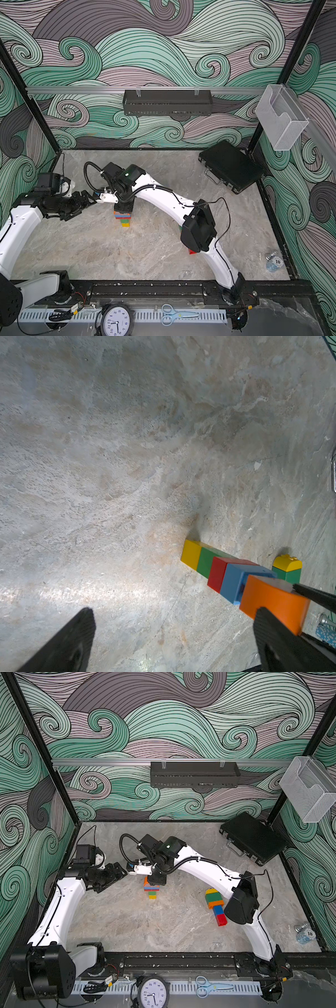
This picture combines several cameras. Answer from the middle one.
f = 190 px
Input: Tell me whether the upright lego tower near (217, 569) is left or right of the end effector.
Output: Right.
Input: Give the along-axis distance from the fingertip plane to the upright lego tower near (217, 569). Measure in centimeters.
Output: About 9.4 centimeters, forward only.
